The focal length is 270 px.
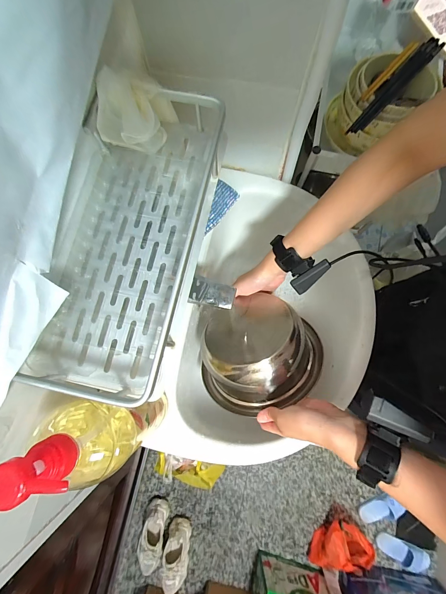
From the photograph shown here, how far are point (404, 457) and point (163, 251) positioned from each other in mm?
351

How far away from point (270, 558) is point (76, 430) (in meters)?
1.405

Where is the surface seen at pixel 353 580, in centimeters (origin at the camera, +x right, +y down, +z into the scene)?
(55.1, 119.9, 114.9)

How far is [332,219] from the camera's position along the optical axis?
1.217 ft

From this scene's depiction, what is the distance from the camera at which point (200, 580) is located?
4.015 ft

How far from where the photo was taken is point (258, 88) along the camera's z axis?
0.356 m

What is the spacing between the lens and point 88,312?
0.287 meters

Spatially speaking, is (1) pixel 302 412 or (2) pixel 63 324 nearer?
(2) pixel 63 324

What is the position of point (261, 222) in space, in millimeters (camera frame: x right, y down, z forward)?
(79, -154, 558)

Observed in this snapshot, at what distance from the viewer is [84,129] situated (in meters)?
0.280

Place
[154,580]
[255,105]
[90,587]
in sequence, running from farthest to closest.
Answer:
[154,580] > [90,587] > [255,105]

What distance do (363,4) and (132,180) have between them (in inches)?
25.46

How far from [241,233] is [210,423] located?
37.8cm

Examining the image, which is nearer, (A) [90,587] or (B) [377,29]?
(B) [377,29]

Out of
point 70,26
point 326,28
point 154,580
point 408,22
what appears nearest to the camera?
point 70,26

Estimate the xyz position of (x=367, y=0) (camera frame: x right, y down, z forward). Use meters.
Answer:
(0.290, -0.597, 0.548)

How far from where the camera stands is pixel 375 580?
115.7 centimetres

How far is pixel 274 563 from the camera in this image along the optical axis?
118.6 centimetres

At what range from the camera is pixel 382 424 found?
0.312 metres

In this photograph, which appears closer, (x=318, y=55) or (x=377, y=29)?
(x=318, y=55)

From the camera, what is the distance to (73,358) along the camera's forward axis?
0.276 m

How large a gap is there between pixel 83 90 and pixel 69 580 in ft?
4.843

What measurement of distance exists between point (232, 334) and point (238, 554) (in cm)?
132.3
